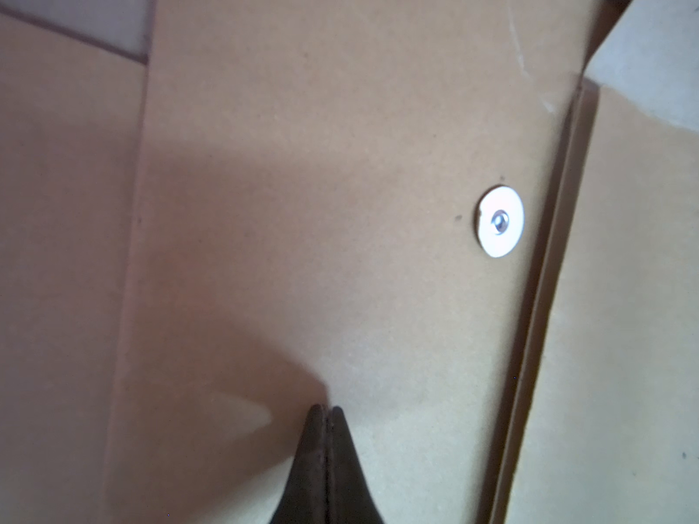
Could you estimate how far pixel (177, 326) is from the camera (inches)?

~3.0 inches

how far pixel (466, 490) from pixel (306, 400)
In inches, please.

~3.2 inches

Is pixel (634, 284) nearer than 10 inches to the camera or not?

yes

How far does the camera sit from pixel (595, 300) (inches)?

~5.5 inches

